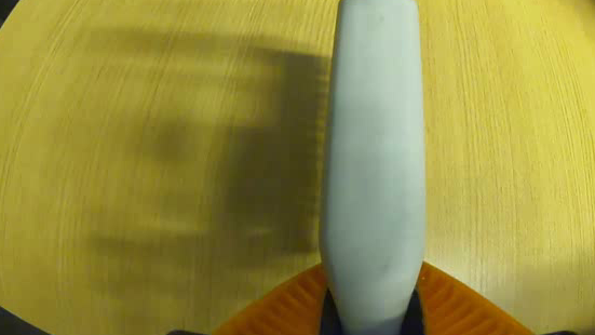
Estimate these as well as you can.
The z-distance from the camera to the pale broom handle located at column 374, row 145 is 114 millimeters.
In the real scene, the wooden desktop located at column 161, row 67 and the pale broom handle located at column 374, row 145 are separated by 206 millimeters, point to point.
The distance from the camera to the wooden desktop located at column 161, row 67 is 249 millimeters.
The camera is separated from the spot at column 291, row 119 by 245 millimeters.
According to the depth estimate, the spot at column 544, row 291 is 219 millimeters from the camera.
